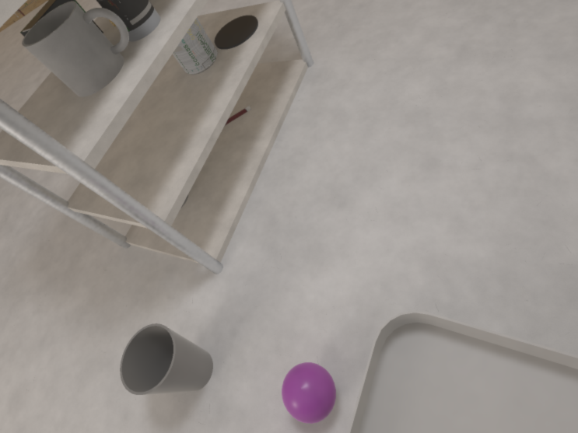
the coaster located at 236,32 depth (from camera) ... 26.8 in
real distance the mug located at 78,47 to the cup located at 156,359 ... 16.8 in
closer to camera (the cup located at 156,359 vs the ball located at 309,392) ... the ball
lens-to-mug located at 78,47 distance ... 16.3 in
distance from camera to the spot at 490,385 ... 15.8 in
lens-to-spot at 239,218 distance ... 25.7 in
